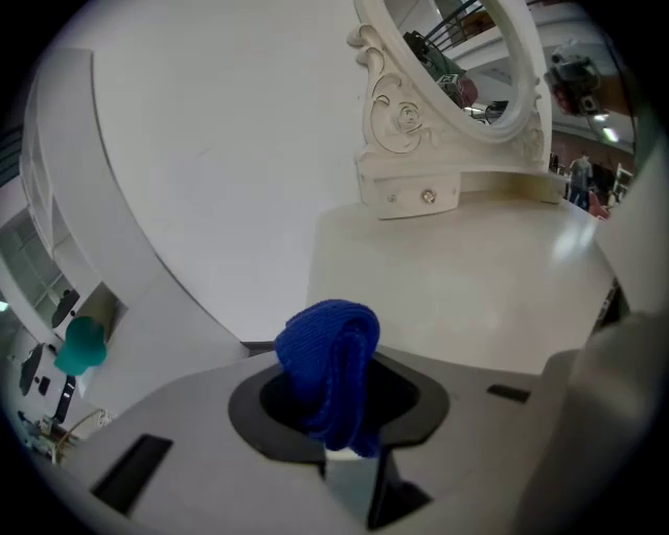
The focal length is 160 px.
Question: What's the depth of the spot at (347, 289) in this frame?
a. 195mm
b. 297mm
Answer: a.

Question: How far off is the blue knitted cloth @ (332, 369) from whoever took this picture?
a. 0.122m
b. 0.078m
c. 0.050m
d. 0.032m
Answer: b.

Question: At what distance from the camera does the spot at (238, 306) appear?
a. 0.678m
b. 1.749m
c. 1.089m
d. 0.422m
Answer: a.

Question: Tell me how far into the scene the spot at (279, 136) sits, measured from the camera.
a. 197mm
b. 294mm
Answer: b.

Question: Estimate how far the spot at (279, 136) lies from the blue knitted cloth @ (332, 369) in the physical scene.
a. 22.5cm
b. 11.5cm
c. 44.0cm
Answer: c.

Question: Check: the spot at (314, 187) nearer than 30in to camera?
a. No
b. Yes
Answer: b.

